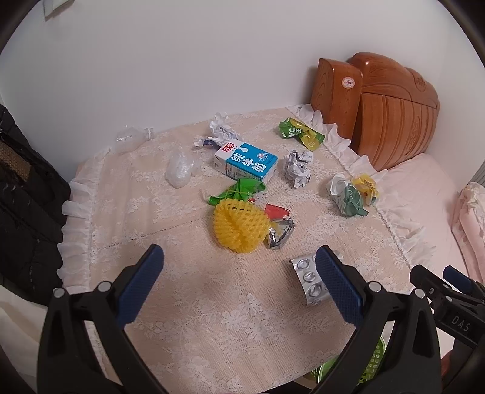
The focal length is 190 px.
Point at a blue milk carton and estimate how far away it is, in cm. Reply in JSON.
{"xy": [238, 159], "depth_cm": 33.4}
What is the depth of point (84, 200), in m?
0.322
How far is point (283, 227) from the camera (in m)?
0.264
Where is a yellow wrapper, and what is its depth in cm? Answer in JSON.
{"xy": [364, 184], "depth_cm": 31.2}
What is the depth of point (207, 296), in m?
0.236
